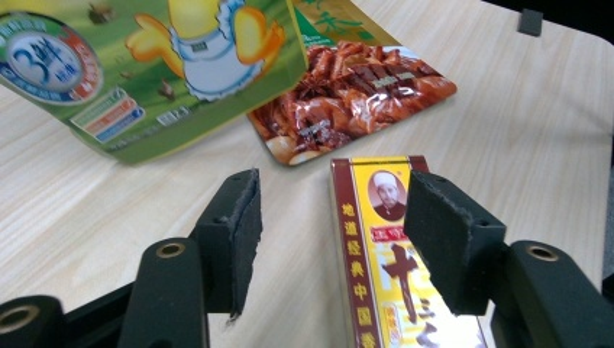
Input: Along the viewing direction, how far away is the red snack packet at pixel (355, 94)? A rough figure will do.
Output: 9 in
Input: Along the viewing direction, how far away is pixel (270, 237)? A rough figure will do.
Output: 7 in
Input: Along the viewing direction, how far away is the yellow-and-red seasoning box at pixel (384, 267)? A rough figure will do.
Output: 6 in
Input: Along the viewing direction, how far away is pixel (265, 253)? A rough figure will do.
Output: 7 in
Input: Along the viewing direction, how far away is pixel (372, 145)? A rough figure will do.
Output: 9 in
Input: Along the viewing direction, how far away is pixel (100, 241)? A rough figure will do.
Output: 7 in
